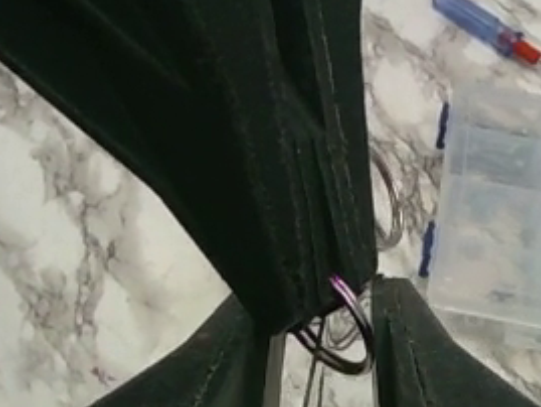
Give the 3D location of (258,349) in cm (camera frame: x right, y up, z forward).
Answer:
(-0.2, -2.2, 11.9)

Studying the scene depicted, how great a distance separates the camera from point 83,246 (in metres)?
0.511

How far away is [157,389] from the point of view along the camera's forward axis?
93 mm

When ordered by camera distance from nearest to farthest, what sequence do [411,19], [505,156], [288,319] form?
[288,319], [505,156], [411,19]

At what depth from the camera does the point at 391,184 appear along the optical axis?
0.553m

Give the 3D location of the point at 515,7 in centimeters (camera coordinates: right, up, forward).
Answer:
(23.1, 18.5, 72.0)

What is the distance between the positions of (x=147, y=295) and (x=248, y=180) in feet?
1.297

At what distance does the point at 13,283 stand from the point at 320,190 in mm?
418

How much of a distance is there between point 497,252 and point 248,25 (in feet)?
1.325

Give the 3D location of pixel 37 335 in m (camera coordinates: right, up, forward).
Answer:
(-0.131, -0.075, 0.466)

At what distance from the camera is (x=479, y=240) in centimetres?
47.2

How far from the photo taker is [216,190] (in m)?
0.108

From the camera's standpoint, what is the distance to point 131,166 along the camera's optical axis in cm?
12.1

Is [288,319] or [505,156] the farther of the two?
[505,156]

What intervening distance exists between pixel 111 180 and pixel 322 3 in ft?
1.532

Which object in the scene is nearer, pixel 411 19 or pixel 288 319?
pixel 288 319

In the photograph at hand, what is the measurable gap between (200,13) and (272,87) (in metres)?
0.014

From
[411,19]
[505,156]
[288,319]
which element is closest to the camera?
[288,319]

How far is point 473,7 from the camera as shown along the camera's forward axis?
68.5 centimetres

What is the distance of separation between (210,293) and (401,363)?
39.6 centimetres

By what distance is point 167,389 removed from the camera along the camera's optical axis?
9.3 centimetres

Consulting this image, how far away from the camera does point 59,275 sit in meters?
0.496
